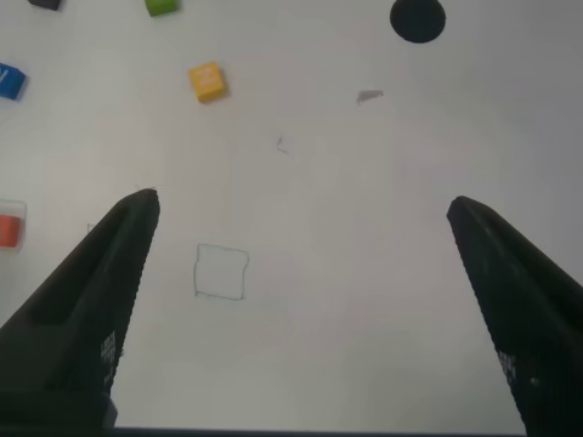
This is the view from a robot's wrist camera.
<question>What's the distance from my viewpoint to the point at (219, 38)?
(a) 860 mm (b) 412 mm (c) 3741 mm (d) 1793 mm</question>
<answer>b</answer>
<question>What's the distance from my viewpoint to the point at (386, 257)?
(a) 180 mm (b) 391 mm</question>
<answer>b</answer>
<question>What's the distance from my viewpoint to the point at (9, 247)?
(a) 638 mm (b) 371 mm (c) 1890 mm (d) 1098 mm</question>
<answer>b</answer>
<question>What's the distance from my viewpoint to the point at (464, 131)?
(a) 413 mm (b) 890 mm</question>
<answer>a</answer>
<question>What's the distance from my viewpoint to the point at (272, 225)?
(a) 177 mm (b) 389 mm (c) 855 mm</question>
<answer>b</answer>
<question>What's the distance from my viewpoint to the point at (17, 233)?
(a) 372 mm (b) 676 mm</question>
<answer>a</answer>
